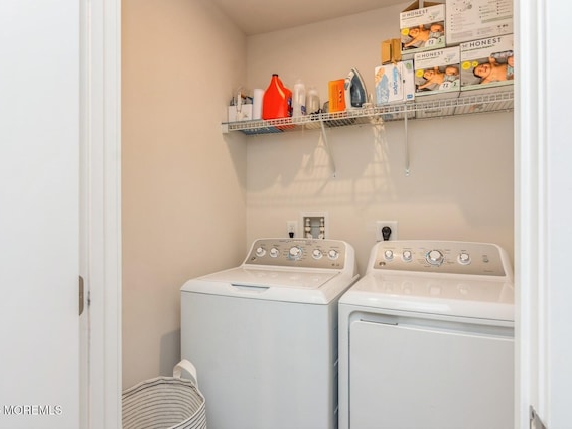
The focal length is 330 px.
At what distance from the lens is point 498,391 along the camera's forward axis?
105 cm

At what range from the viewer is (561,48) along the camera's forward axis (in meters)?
0.38

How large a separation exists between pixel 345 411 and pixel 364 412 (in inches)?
2.8

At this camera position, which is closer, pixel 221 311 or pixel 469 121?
pixel 221 311

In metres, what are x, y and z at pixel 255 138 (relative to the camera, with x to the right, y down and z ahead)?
(-0.21, -0.51, 2.25)

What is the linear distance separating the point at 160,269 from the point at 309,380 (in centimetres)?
80

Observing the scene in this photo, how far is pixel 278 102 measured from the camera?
75.3 inches

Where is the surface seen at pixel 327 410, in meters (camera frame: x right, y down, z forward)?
(0.16, 0.73, 1.24)

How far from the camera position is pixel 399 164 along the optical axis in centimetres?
193

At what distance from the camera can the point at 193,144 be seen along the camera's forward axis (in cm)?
173

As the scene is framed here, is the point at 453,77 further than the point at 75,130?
Yes

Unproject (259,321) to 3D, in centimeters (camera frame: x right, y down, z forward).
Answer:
(-11, 43, 133)

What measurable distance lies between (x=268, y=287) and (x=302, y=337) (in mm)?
240

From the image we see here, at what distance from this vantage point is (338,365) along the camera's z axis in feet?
4.27

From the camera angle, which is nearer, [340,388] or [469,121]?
[340,388]

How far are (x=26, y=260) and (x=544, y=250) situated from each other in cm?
76

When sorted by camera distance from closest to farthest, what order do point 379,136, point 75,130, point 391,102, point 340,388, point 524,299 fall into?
point 524,299, point 75,130, point 340,388, point 391,102, point 379,136

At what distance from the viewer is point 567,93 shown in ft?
1.23

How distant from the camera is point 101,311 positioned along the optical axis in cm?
72

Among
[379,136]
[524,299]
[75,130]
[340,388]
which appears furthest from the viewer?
[379,136]

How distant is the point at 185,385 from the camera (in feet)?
4.58

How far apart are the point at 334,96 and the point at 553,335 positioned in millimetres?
1630

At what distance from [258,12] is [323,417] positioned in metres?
2.14
